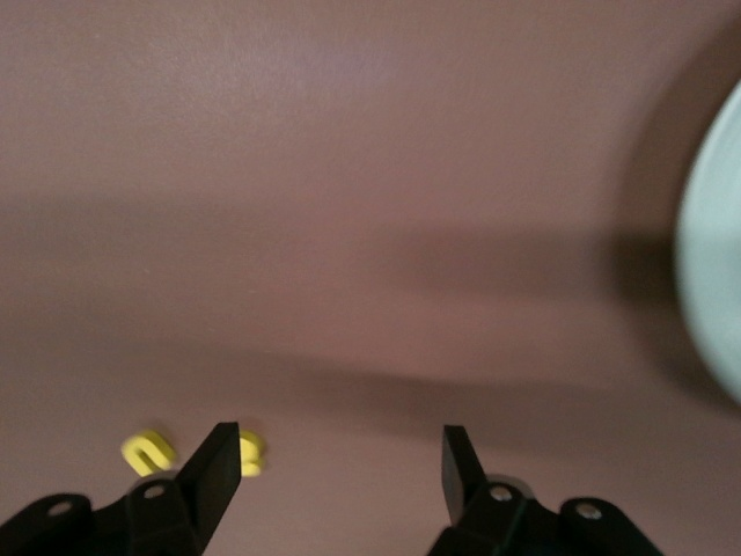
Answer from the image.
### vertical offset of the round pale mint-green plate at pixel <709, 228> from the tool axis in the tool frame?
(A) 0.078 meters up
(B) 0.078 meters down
A

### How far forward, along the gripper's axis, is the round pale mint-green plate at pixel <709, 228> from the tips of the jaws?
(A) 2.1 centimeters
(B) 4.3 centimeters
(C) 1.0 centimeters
A

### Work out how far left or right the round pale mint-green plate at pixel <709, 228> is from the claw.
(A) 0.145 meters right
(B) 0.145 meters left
A

